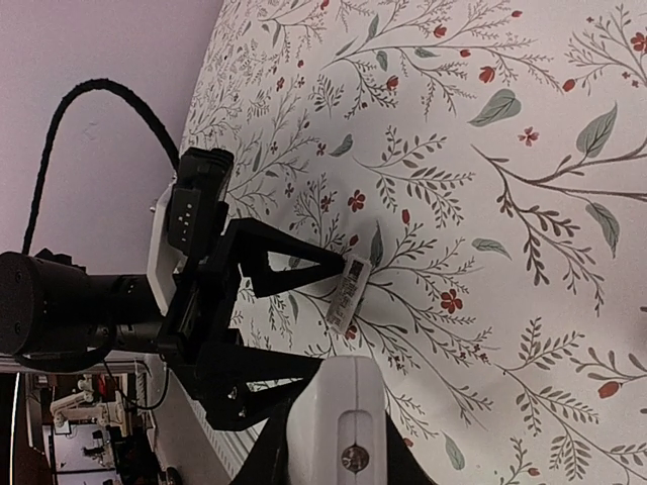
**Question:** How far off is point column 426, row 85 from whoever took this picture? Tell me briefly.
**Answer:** Depth: 21.0 cm.

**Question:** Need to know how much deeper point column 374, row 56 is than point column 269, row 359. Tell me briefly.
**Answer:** The gap is 8.6 cm.

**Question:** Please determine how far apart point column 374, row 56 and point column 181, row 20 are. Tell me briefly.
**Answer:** Just about 62.3 cm.

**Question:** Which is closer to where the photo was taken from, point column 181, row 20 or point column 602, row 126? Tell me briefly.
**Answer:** Point column 602, row 126 is in front.

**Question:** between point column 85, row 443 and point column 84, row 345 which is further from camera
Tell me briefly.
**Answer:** Point column 85, row 443, by depth.

